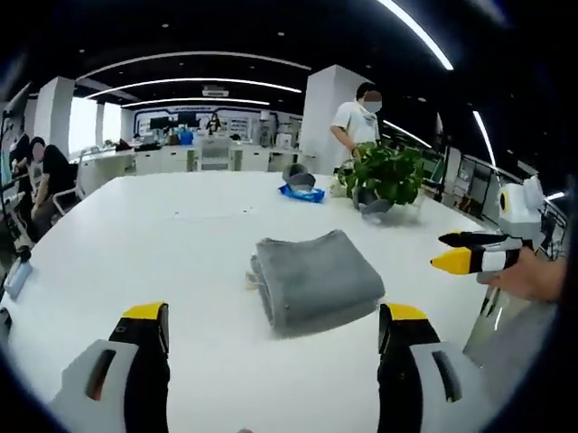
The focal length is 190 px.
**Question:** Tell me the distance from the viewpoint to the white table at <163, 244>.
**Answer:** 34.2 cm from the camera.

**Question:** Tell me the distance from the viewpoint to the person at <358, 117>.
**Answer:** 136.8 cm from the camera.

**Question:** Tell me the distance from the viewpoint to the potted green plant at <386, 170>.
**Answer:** 59.8 cm from the camera.

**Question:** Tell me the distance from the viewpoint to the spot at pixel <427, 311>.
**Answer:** 23.7 cm from the camera.

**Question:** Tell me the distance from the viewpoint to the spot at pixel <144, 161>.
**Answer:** 206.9 cm from the camera.

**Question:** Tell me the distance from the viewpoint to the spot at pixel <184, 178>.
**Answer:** 83.1 cm from the camera.

